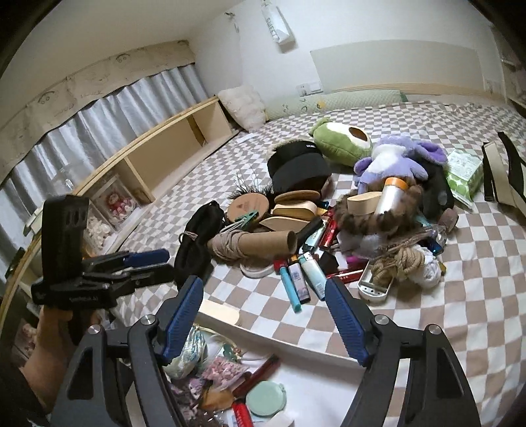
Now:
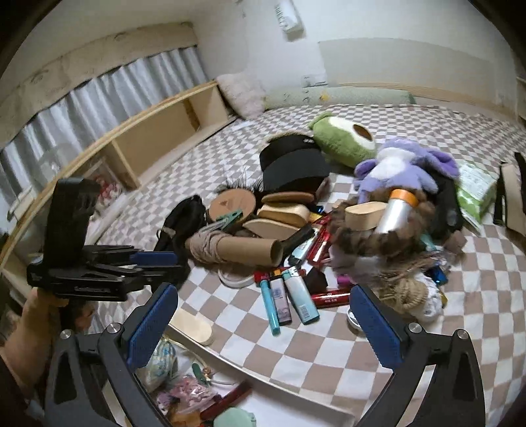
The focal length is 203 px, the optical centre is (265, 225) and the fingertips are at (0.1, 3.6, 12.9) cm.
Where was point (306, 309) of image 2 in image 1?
[322, 286]
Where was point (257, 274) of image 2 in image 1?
[276, 263]
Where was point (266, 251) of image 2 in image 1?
[283, 241]
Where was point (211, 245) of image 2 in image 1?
[232, 242]
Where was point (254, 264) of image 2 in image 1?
[272, 254]
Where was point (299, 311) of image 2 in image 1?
[316, 290]
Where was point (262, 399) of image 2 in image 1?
[290, 370]
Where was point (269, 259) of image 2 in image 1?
[286, 248]
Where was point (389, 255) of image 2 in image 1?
[388, 232]
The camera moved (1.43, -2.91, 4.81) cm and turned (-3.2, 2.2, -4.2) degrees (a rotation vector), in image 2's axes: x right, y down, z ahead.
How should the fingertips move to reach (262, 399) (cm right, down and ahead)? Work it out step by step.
In image 1: (290, 370)
Lens distortion: too large to triangulate
Depth ≈ 17.4 cm
Right of the camera ≈ -0.4 cm
Down from the camera ≈ 20.5 cm
Offset = (right, down, depth) - fingertips = (-0.4, 20.5, 17.4) - (0.1, 3.6, 12.9) = (-0.5, 16.9, 4.5) cm
Between the fingers? no
